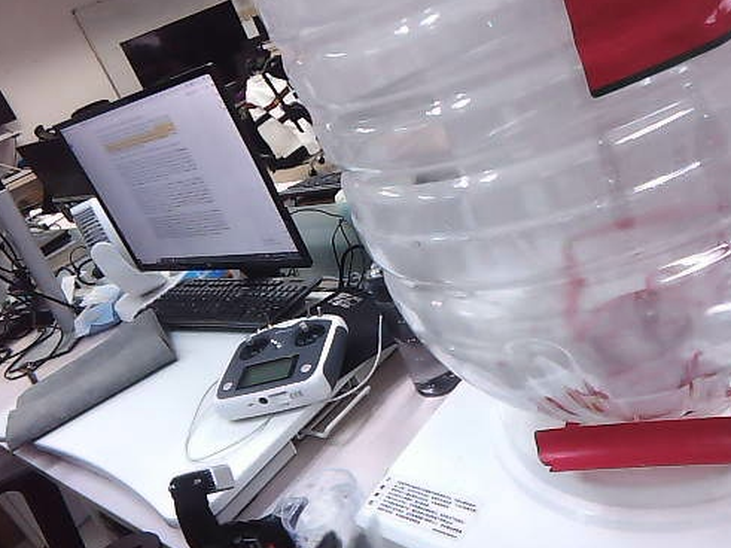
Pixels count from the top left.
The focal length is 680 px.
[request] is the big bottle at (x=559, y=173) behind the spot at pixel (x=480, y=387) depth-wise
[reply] Nope
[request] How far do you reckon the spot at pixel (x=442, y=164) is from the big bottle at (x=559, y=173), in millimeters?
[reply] Roughly 46 mm
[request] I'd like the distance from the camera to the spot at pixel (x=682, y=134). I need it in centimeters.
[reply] Roughly 23.3 cm
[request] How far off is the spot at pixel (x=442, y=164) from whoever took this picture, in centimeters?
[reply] Roughly 26.5 cm
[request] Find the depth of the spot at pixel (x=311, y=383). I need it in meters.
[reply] Roughly 0.842 m
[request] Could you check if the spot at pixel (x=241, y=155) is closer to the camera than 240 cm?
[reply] Yep
